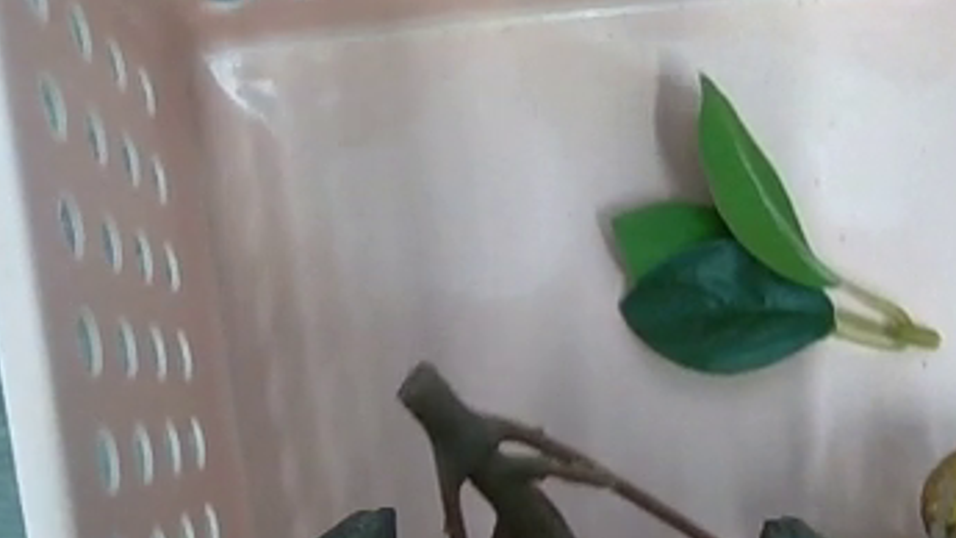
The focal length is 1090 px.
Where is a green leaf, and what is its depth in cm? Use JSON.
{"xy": [710, 306], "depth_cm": 21.0}
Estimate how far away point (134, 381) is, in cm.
15.1
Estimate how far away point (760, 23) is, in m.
0.218
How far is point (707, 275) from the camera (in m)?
0.210
